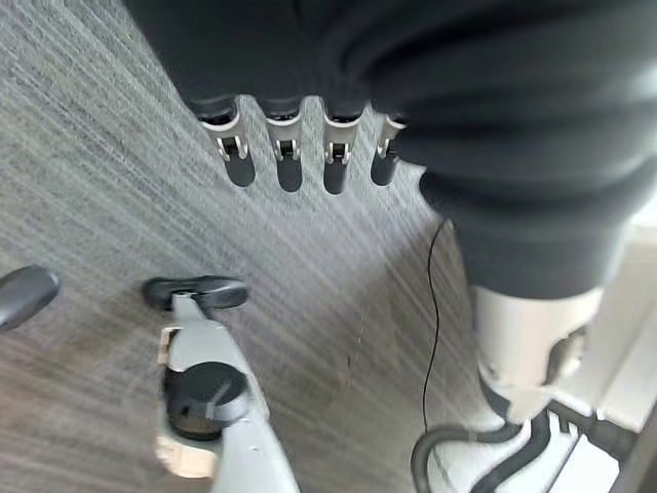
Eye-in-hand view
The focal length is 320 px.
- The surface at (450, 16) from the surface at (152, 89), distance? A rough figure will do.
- roughly 599 millimetres
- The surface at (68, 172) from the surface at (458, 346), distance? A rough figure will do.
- roughly 1268 millimetres
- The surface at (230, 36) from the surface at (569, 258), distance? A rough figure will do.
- roughly 84 millimetres
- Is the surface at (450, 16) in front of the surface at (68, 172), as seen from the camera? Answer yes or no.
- yes
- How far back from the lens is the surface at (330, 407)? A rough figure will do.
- roughly 940 millimetres
